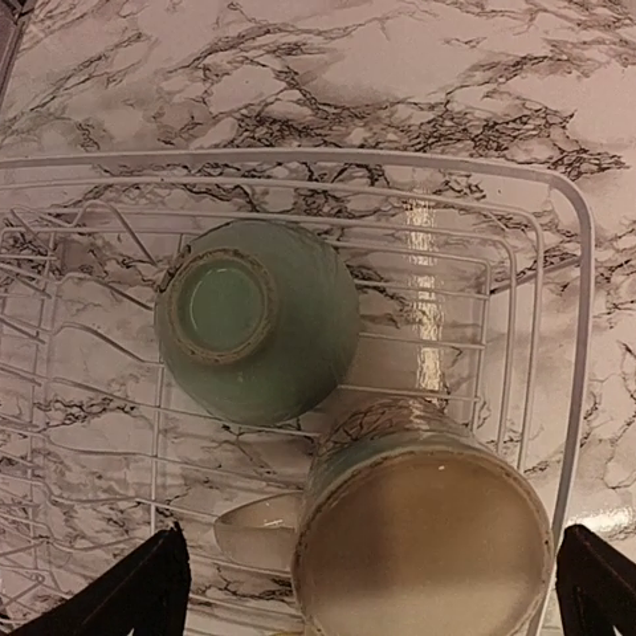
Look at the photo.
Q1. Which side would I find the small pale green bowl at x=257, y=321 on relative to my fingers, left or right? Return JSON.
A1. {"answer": "left"}

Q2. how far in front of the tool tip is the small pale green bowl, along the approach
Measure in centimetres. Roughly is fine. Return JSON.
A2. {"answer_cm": 11}

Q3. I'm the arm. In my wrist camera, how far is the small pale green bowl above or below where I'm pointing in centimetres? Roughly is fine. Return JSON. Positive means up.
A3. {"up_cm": 1}

